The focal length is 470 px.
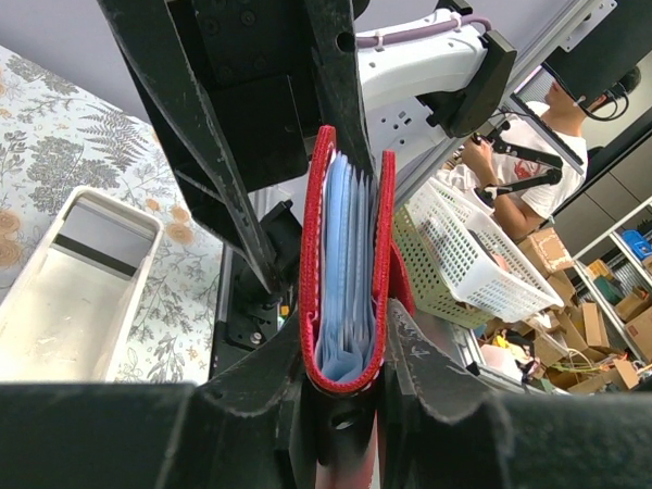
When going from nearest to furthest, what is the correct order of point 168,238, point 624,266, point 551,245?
1. point 168,238
2. point 551,245
3. point 624,266

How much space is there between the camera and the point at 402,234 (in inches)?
39.73

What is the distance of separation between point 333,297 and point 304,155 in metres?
0.14

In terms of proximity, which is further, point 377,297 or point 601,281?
point 601,281

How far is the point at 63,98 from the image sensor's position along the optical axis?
2.321ft

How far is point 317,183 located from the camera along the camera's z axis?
11.0 cm

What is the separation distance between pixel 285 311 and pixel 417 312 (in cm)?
34.5

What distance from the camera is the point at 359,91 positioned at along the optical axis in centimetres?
18.1

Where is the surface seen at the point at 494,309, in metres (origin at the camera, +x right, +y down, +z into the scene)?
(0.335, 0.128, 0.900)

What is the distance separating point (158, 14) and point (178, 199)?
0.57 metres

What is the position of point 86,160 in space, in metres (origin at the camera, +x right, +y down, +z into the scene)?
(-0.319, -0.113, 0.645)

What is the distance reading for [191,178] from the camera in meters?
0.20

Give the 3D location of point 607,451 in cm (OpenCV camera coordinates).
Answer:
(1.9, 1.4, 2.9)

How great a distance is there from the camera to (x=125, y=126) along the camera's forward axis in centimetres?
75.4

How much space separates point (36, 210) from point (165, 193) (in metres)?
0.19

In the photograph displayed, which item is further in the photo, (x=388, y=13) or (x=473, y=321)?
(x=473, y=321)

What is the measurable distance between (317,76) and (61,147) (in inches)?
22.41

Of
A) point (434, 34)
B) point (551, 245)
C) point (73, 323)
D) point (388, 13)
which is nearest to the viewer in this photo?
point (434, 34)

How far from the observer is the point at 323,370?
9.3 centimetres

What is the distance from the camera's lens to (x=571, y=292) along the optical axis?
3665mm

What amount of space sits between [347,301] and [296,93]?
0.14 meters

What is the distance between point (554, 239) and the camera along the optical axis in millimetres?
3096

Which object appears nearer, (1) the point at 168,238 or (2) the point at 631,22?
(1) the point at 168,238
